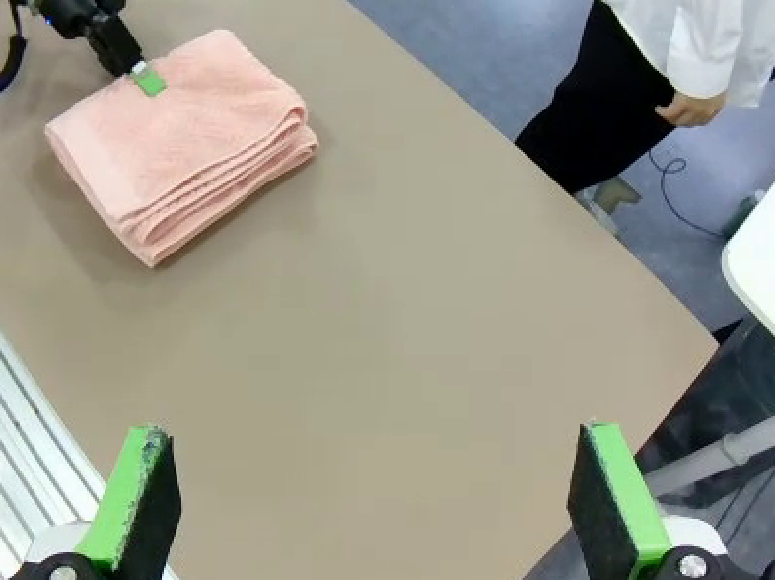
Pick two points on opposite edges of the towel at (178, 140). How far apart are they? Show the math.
Actual size ≈ 24.4 cm
Edges: (89, 202), (275, 75)
Apparent size = √((275 - 89)² + (202 - 75)²) = 225 px
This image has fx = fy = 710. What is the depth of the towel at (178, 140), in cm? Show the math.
Depth = focal length · actual size / apparent size = 710 · 24.4 / 225 = 77.0 cm
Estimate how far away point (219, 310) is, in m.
0.71
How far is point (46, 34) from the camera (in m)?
0.86
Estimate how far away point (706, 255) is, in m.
1.86
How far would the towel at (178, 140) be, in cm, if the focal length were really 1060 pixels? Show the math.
Depth = focal length · actual size / apparent size = 1060 · 24.4 / 225 = 115.0 cm
